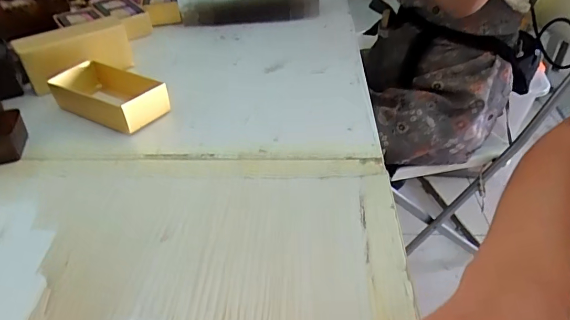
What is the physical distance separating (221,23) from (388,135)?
1.174ft

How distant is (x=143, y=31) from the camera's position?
58.5 centimetres

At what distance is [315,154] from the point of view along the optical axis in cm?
35.2

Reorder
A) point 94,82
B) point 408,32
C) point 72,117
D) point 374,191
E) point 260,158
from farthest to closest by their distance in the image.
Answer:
1. point 408,32
2. point 94,82
3. point 72,117
4. point 260,158
5. point 374,191

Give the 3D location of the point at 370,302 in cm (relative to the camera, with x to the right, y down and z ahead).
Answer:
(5.1, 8.4, 24.1)

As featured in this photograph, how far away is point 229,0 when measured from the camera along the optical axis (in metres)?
0.587

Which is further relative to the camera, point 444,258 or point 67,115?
point 444,258

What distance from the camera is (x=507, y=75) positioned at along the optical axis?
2.540 feet

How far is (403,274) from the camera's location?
255mm

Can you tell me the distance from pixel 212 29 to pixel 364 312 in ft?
1.605

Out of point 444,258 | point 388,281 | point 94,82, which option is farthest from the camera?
point 444,258

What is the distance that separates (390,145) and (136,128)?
0.491 meters

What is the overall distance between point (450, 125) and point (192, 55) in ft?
1.559

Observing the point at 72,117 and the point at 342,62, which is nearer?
the point at 72,117

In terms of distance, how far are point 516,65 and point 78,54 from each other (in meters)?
0.753

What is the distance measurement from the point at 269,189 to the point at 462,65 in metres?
0.577

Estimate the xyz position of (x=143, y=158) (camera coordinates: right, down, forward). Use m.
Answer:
(-0.125, -0.001, 0.359)

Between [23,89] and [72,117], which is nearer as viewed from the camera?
[72,117]

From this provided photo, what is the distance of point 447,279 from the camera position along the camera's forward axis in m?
1.100

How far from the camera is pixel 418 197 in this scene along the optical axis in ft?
4.396

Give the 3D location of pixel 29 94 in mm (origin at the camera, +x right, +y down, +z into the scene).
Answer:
(-292, -74, 464)

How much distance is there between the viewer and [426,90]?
755 mm

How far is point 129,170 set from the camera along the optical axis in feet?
1.148
